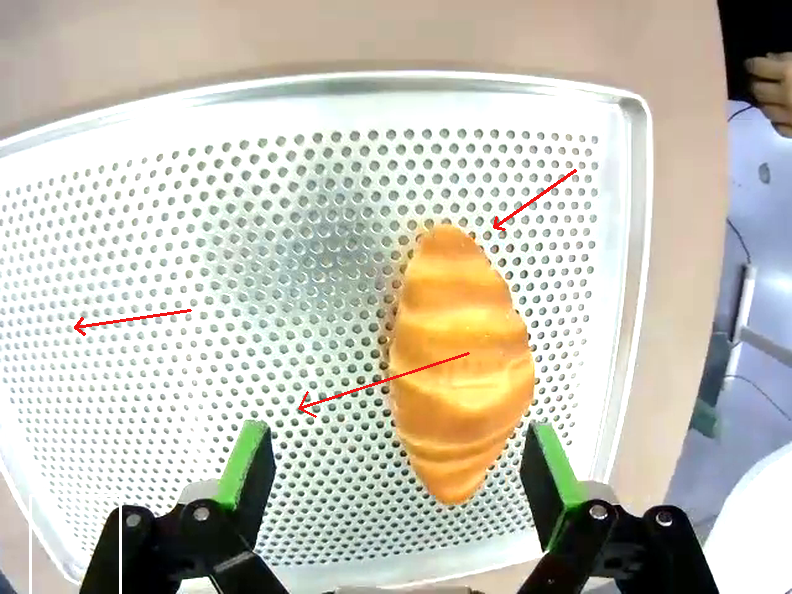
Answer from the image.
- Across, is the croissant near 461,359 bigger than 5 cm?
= Yes.
